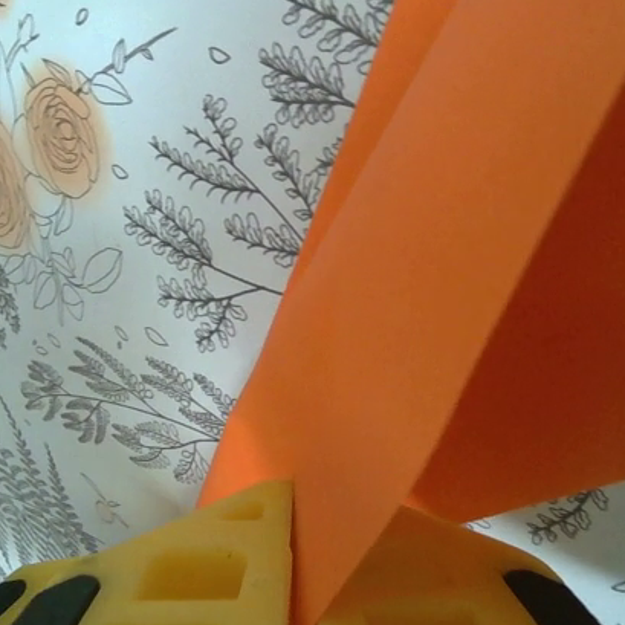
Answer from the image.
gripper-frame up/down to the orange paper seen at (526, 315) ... 38 mm up.
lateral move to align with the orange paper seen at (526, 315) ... 26 mm to the right.
